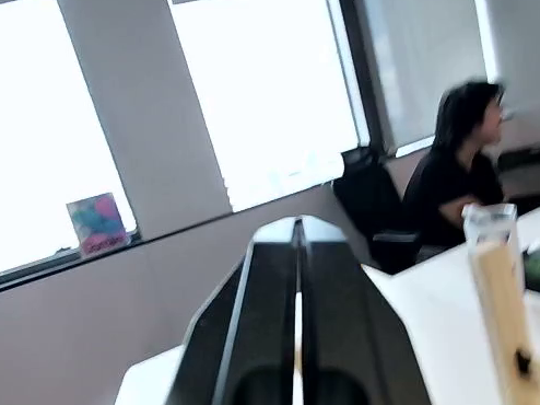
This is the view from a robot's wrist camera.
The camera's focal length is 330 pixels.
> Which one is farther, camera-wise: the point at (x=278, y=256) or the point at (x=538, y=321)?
The point at (x=538, y=321)
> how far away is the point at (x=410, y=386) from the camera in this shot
5.2 cm
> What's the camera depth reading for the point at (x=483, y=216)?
57.8 cm
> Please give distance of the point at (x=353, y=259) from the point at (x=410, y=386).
2.6 cm
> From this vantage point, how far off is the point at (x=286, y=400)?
5.8 cm
